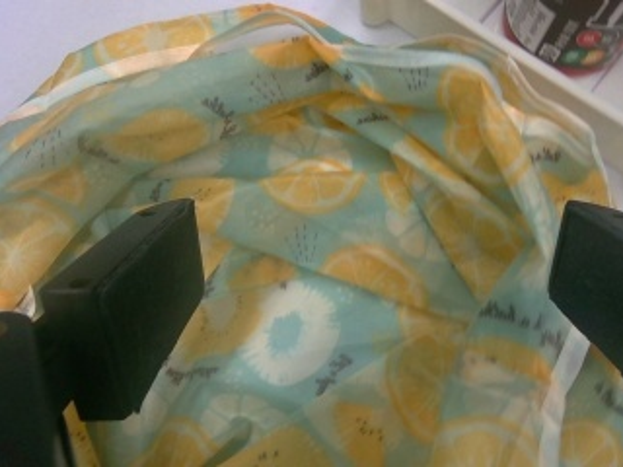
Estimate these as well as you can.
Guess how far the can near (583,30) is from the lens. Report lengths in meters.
0.167
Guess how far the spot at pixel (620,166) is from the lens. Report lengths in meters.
0.177
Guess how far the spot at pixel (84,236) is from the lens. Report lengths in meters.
0.199
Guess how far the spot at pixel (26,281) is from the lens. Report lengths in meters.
0.173
